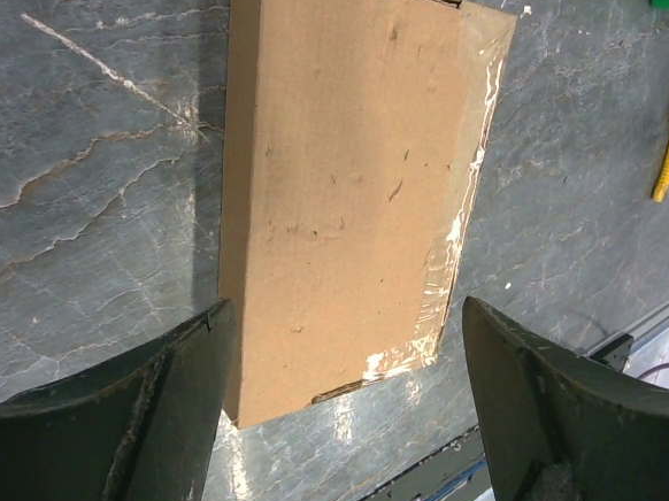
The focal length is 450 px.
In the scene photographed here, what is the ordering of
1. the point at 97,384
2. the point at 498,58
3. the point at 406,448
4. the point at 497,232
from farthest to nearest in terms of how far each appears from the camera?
the point at 406,448 → the point at 497,232 → the point at 498,58 → the point at 97,384

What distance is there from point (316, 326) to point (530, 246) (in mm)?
230

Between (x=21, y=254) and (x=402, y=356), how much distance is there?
18.9 cm

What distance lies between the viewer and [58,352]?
185 millimetres

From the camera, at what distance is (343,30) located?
0.546 ft

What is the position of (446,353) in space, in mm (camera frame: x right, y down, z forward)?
(88, 81, 350)

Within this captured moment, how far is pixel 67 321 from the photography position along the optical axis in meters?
0.183

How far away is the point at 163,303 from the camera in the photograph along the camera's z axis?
0.203 meters

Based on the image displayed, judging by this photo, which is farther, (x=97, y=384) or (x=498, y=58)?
(x=498, y=58)

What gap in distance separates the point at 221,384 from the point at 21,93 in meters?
0.114

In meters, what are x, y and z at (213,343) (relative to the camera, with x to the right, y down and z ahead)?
(-0.034, 0.026, 0.127)

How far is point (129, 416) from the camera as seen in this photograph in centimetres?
8.1

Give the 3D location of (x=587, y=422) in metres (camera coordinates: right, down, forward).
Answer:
(0.039, 0.027, 0.068)

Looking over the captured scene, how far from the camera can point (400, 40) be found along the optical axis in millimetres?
182

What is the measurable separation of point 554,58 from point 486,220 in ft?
0.385

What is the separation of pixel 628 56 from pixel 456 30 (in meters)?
0.244

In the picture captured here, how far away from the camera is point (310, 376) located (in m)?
0.224

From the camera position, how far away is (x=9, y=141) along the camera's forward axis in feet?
0.500

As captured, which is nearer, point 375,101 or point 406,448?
point 375,101

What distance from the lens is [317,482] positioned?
31.4 cm

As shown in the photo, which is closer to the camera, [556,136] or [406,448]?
[556,136]

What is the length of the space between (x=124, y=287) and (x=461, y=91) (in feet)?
0.572

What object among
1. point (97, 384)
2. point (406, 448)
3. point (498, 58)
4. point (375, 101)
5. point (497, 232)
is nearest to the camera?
point (97, 384)
